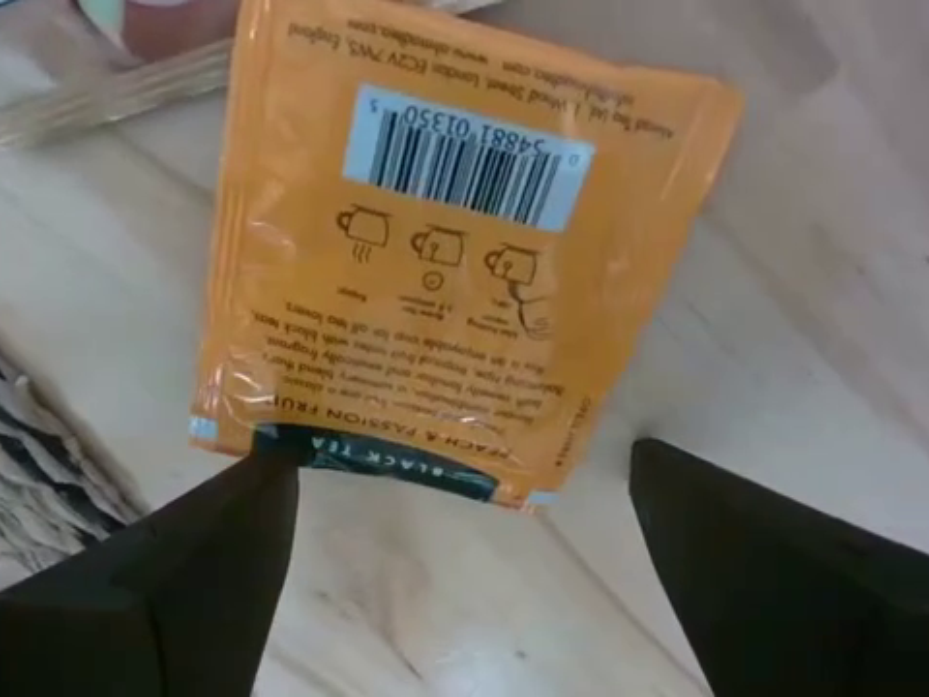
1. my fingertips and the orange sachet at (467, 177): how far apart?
I estimate 5.1 centimetres.
